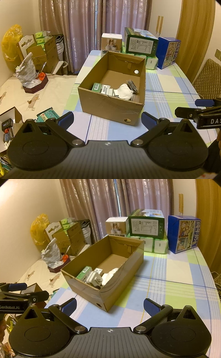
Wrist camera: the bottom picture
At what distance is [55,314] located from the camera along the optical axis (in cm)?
6.9

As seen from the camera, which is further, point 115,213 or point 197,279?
point 115,213

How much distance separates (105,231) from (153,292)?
1576mm

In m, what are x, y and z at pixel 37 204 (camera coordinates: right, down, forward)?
(-1.199, -1.146, 1.077)

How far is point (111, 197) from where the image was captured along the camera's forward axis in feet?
4.108

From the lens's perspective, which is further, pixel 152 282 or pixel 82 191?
pixel 82 191

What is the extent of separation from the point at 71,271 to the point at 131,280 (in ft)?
0.893

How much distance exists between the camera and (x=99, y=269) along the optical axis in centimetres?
50.1

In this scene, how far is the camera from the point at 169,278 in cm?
42.7

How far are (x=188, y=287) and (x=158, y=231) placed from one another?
0.335 meters

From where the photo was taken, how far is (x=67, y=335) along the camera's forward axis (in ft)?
0.157

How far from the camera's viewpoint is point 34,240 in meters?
1.226

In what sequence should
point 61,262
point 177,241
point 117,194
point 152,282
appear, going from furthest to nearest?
1. point 117,194
2. point 61,262
3. point 177,241
4. point 152,282

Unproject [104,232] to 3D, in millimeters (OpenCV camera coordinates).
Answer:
(-103, -743, 1723)

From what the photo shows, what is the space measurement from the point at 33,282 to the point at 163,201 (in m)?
2.058

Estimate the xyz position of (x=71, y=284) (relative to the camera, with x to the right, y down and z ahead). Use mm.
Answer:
(-159, 44, 400)

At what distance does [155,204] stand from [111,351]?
5.409ft

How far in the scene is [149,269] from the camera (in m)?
0.492

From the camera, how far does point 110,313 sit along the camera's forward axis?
356 mm

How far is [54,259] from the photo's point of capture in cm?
111.4

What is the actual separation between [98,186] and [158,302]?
1723 millimetres

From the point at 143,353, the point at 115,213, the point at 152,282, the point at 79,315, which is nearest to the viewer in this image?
the point at 143,353
